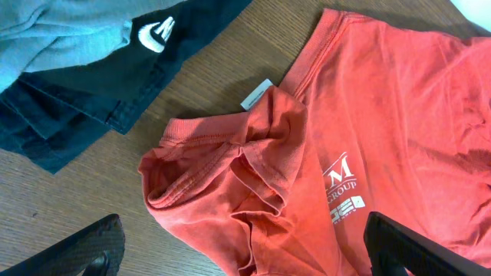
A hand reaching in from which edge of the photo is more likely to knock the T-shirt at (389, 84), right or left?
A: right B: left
A

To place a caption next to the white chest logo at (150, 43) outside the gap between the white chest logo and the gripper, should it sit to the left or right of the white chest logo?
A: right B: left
B

